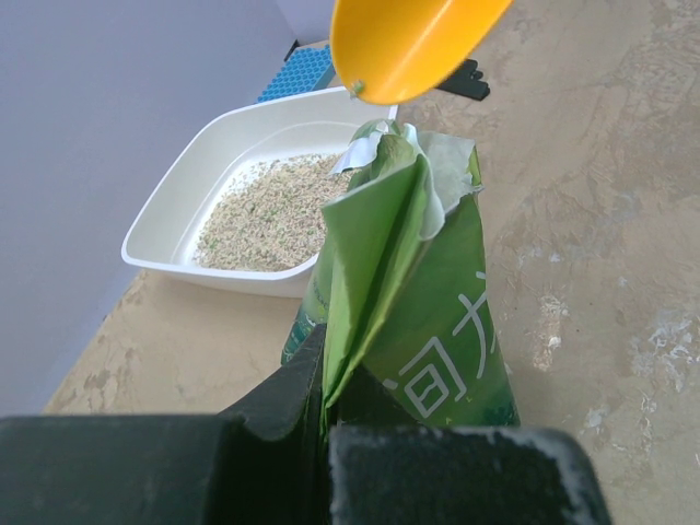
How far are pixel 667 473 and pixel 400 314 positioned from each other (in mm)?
221

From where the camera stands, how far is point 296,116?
585 mm

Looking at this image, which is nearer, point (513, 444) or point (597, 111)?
point (513, 444)

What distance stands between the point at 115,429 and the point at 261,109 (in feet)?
2.044

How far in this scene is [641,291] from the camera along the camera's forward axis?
31.6 centimetres

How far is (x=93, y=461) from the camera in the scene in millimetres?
31

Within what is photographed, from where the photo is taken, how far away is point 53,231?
23.25 inches

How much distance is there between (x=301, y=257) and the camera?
0.496m

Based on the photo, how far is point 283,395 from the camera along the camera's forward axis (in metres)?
0.087

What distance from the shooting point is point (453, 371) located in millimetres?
179

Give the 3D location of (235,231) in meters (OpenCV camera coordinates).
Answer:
(-0.166, -0.047, 0.583)

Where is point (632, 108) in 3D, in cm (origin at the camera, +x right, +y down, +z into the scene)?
(26.9, -15.4, 41.2)

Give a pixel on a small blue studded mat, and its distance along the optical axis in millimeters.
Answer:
[294, 74], 746 millimeters

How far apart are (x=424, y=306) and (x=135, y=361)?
0.491m

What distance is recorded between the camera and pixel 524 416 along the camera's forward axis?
0.305m

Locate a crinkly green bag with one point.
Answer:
(438, 317)

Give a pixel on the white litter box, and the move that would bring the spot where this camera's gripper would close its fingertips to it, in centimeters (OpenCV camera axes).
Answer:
(186, 181), offset (-24.3, -15.0, 47.7)

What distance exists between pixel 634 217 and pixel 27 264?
28.07 inches

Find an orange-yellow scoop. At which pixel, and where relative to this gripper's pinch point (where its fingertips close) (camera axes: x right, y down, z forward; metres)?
(410, 45), offset (0.031, -0.119, 0.034)

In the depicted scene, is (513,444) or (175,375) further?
(175,375)

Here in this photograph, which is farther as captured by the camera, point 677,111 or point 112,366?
point 112,366
